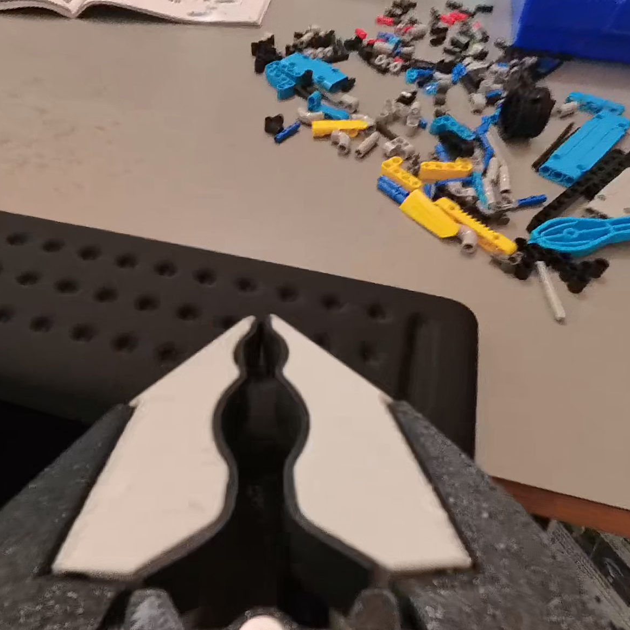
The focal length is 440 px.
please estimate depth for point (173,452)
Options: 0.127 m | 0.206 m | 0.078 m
0.078 m
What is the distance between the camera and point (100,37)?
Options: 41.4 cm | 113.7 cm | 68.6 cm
41.4 cm
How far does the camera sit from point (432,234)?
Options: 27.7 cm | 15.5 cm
27.7 cm
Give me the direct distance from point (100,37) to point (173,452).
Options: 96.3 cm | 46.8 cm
46.8 cm
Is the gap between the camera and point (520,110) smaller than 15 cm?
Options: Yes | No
No
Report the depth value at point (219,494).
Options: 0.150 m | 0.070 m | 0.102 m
0.070 m
